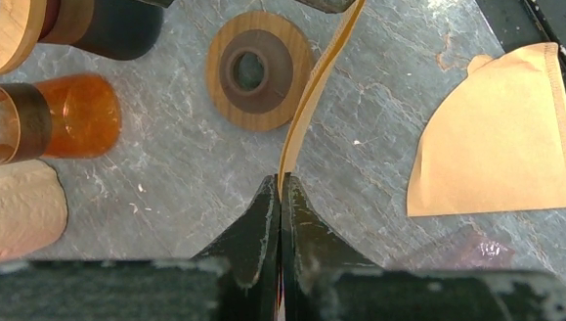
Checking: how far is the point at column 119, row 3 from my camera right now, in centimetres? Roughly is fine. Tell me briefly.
35 cm or so.
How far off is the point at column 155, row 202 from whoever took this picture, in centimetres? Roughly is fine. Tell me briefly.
About 44 cm.
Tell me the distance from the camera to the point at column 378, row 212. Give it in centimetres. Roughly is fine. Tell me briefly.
34 cm from the camera.
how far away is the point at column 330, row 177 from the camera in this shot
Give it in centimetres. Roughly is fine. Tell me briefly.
Looks like 35 cm.
